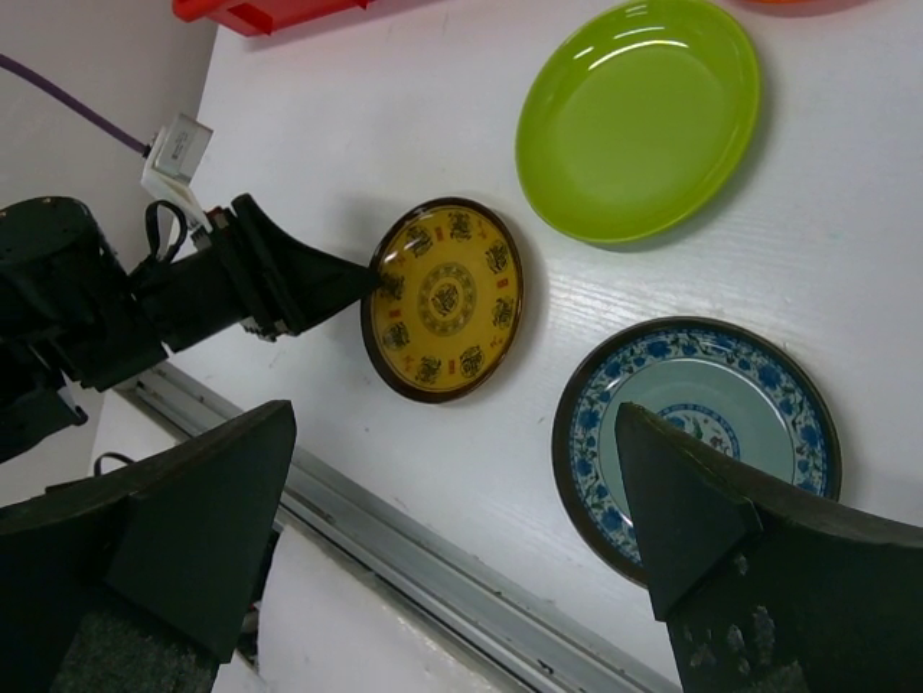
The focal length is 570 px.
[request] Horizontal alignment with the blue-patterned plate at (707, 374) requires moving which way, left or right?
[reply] right
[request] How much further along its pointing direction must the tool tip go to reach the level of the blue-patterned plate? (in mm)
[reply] 105
